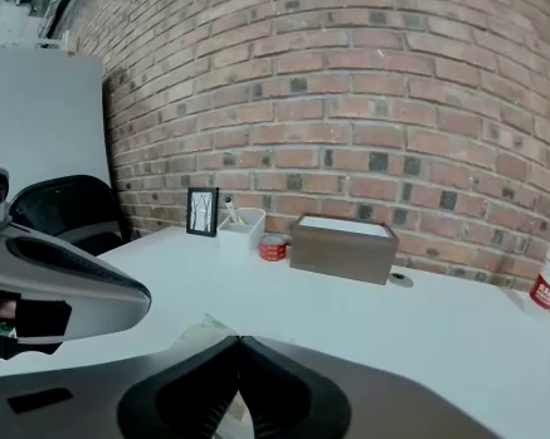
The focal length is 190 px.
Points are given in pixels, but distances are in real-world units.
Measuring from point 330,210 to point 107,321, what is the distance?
0.463 meters

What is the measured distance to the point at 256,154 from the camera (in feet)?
1.609

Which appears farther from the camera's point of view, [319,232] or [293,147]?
[293,147]

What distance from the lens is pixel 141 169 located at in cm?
64.1

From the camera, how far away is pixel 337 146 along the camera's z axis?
1.396ft

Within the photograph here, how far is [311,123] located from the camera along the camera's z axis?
16.96 inches

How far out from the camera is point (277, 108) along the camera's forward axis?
1.457ft

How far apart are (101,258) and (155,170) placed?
377 mm

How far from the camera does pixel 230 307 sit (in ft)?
0.878

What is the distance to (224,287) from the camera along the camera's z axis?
317 mm

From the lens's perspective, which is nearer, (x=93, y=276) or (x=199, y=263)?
(x=93, y=276)

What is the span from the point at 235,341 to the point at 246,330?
15.9 centimetres

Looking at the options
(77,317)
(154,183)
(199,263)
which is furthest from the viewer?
(154,183)

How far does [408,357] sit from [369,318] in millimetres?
81

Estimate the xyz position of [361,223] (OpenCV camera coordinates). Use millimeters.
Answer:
(200, 5, 430)

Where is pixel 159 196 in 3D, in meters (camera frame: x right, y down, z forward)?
(-0.435, -0.098, 0.645)

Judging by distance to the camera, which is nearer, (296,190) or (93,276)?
(93,276)

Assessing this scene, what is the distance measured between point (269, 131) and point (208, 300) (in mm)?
410

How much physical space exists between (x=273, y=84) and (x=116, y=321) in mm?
533

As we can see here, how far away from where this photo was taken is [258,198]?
1.704ft

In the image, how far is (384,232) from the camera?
0.386 metres

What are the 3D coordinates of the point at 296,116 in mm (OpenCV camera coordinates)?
(55, -244, 436)

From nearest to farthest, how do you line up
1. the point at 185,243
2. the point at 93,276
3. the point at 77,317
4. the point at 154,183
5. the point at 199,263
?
the point at 77,317
the point at 93,276
the point at 199,263
the point at 185,243
the point at 154,183
